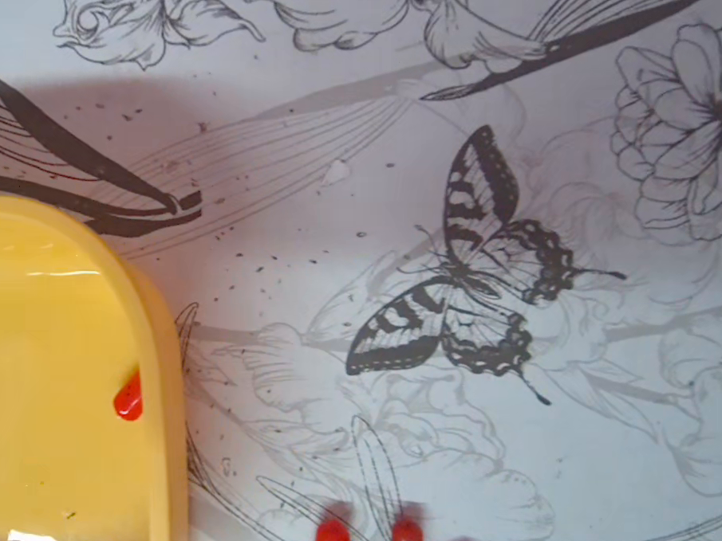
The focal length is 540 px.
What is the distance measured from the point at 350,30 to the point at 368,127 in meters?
0.034

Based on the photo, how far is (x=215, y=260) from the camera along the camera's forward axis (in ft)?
0.647

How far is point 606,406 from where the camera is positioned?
0.205m

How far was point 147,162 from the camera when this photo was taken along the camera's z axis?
7.73 inches

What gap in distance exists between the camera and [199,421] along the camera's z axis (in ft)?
0.640

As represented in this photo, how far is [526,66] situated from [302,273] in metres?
0.100

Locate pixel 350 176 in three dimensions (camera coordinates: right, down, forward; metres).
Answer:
(-0.006, -0.032, 0.202)

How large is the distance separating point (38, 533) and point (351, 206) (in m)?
0.171

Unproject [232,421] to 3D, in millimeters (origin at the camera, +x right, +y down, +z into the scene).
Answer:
(-49, 53, 196)

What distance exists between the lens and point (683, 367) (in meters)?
0.207

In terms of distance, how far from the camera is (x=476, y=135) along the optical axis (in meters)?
0.206

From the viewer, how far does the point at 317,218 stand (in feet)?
0.657

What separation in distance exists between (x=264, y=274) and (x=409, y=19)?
0.099m

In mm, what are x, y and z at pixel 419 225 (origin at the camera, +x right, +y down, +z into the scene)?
(18, -15, 203)

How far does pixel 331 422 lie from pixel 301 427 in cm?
1.1

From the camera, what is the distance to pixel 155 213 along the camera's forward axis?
0.196 m

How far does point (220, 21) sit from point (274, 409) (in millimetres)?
138

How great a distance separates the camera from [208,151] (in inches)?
7.81
